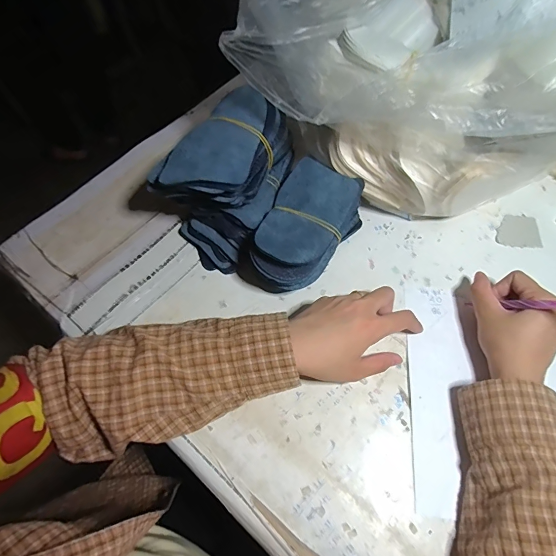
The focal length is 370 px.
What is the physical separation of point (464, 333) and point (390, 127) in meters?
0.21

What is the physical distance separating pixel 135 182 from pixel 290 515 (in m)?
0.41

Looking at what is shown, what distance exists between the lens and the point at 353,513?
0.30 m

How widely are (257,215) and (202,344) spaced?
0.15 meters

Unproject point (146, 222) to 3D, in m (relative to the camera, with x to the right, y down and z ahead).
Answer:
(-0.157, -0.066, 0.441)

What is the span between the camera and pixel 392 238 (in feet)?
1.41

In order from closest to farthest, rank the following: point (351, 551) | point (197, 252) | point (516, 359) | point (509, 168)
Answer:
point (351, 551) < point (516, 359) < point (509, 168) < point (197, 252)

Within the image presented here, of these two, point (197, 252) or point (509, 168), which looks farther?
point (197, 252)

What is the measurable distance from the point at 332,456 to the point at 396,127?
1.003ft

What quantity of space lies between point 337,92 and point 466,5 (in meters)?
0.13

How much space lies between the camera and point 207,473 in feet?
1.03

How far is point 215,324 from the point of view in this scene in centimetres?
32.8

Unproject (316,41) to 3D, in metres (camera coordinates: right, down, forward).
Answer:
(0.034, -0.210, 0.326)

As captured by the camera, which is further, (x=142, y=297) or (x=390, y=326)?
(x=142, y=297)

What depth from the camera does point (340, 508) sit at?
0.982 ft

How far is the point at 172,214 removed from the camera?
1.458ft

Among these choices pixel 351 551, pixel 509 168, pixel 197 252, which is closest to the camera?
pixel 351 551

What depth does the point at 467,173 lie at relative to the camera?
34.5 centimetres

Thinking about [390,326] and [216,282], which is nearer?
[390,326]

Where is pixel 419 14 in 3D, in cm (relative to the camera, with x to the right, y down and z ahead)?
(13.7, -25.5, 35.6)

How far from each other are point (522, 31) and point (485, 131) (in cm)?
8.4

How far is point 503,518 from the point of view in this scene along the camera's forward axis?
0.26m

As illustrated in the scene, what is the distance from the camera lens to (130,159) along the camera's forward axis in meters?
0.49
